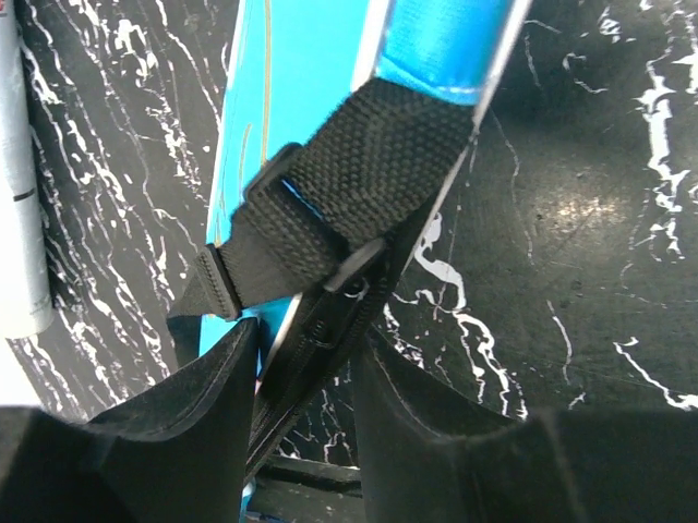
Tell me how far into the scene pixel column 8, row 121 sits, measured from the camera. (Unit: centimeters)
39.6
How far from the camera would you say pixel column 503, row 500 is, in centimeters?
4.0
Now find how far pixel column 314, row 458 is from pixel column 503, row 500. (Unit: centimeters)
41.8
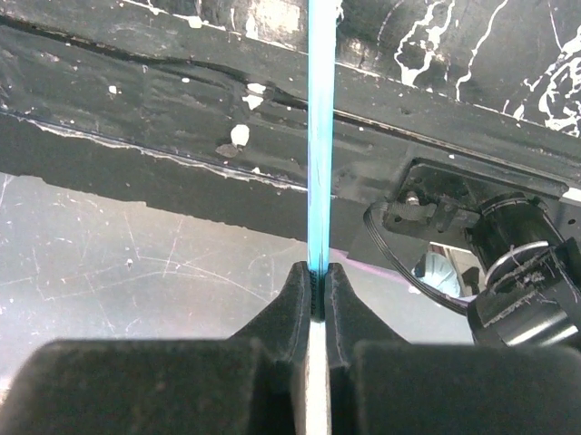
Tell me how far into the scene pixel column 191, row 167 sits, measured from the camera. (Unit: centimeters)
31.0
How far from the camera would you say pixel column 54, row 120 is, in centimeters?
30.3
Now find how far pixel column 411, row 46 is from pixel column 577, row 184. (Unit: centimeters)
18.8
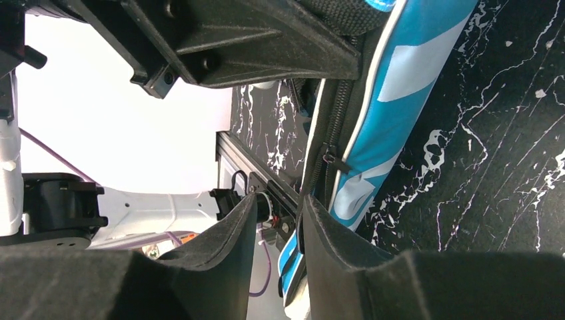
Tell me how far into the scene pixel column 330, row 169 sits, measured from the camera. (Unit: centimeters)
17.1
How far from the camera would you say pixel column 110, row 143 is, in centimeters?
69.4
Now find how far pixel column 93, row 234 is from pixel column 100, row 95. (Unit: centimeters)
40.0
